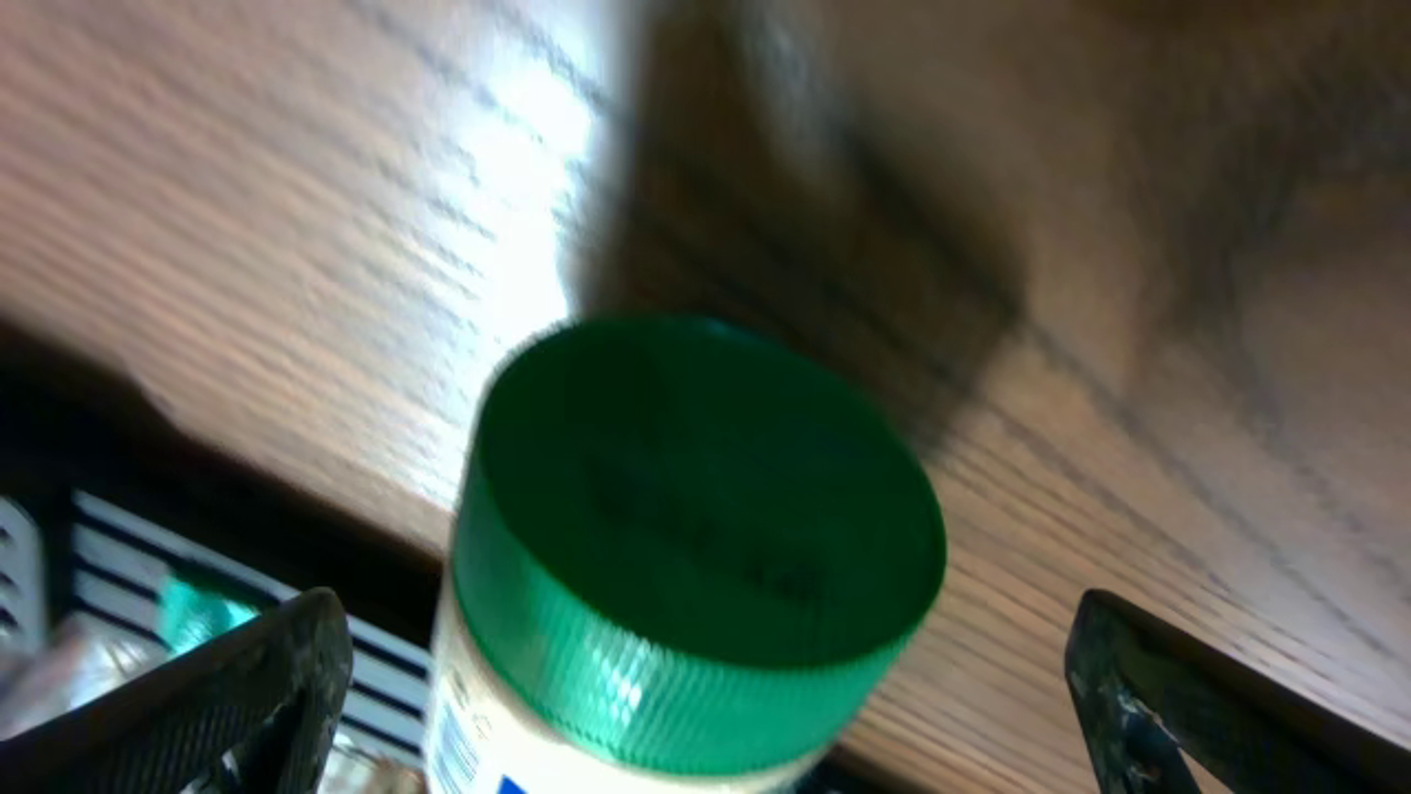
| width of the green lid in scene | 56 millimetres. |
| the green lid distance from lens | 83 millimetres. |
